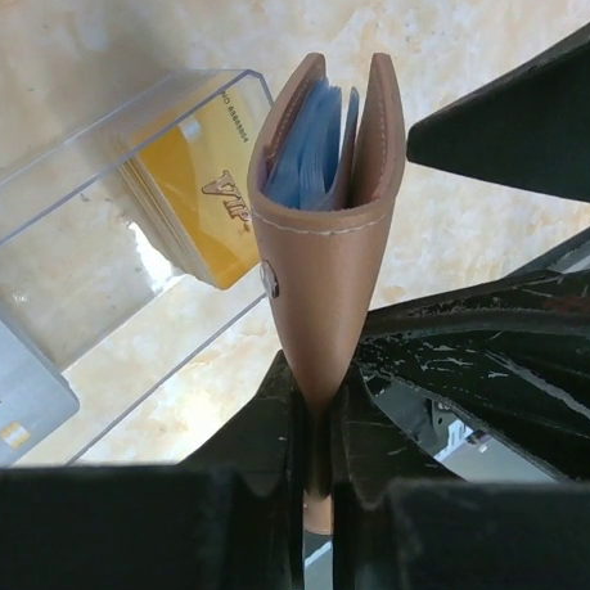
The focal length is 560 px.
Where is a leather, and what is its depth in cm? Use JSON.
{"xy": [321, 246], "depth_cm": 8.6}
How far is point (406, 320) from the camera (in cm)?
11.4
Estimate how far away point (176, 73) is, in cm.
27.0
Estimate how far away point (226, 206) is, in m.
0.260
